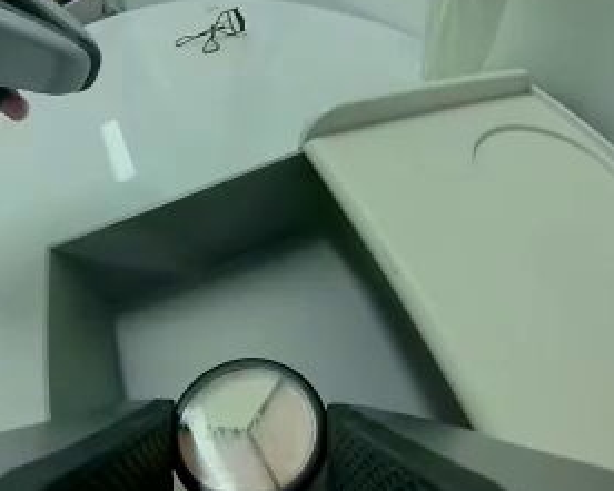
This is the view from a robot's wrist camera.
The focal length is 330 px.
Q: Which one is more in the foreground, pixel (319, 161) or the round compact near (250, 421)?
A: the round compact near (250, 421)
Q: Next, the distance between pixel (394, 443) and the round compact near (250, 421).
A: 4.9 centimetres
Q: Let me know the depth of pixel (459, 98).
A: 15.1 centimetres
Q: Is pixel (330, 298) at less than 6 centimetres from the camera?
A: no
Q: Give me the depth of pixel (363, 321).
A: 15.4 centimetres
